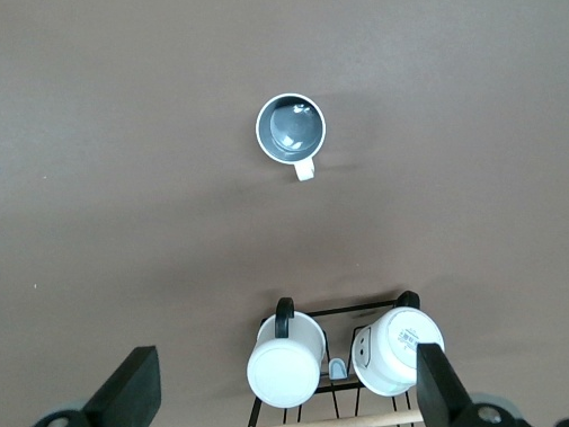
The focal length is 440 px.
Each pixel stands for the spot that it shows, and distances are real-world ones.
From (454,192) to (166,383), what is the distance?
1.789ft

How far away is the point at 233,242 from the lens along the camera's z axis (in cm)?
66.1

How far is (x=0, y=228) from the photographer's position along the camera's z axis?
0.696 m

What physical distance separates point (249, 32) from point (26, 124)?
353mm

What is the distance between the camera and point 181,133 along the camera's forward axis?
0.630 metres

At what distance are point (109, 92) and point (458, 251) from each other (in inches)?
21.67

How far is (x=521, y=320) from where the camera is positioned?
0.640 m

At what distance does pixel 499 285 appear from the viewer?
0.631 metres

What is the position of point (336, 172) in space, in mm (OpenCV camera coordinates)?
(74, -58, 618)

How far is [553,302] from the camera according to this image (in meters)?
0.628

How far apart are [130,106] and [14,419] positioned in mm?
571

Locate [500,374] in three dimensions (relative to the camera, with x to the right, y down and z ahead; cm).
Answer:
(33.8, 25.2, 66.5)

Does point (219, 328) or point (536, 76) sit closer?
point (536, 76)

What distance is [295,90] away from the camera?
1.959 ft

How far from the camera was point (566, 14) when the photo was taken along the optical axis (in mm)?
531

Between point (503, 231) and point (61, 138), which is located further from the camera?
point (61, 138)

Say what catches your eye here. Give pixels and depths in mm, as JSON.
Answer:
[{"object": "rack", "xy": [337, 372], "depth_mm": 536}]

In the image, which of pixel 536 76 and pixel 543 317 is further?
pixel 543 317
